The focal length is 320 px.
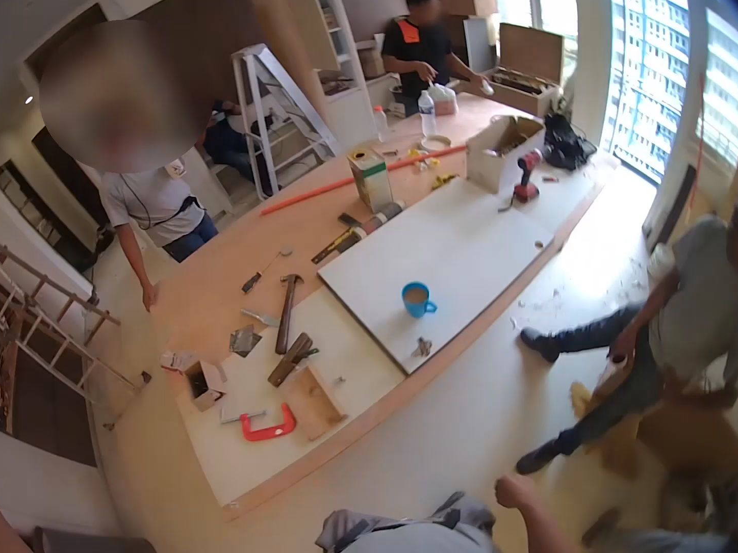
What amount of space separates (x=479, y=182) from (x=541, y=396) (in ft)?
3.925

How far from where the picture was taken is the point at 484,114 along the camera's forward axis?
169.2 centimetres

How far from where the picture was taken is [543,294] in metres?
1.766

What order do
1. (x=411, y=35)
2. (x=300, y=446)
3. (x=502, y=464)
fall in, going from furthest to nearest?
(x=411, y=35)
(x=502, y=464)
(x=300, y=446)

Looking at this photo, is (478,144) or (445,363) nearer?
(445,363)

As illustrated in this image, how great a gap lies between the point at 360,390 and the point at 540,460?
110.5 centimetres

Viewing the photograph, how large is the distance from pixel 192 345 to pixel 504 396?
160.3 centimetres

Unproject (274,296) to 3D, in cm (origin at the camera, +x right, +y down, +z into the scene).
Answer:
(-34.7, 7.2, 112.1)

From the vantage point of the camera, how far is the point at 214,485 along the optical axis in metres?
0.732

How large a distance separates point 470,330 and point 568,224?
698 millimetres

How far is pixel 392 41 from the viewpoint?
66.00 inches

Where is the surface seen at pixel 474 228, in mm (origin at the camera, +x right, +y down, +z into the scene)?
(387, -177, 1104)

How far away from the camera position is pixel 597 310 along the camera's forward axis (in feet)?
5.561

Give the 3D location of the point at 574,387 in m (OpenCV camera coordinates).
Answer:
(1.119, 0.563, 1.339)

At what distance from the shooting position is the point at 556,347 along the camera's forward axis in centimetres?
143.7

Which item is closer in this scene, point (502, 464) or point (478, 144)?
point (478, 144)

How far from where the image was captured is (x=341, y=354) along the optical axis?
3.081 ft

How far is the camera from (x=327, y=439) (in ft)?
2.558

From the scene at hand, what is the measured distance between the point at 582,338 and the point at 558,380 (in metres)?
0.359

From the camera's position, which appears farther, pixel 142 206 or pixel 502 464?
pixel 502 464

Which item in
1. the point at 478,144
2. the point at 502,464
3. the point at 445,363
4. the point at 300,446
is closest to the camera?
the point at 300,446

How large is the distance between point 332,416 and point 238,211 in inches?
112.46

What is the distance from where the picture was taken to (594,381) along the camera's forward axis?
1443 millimetres
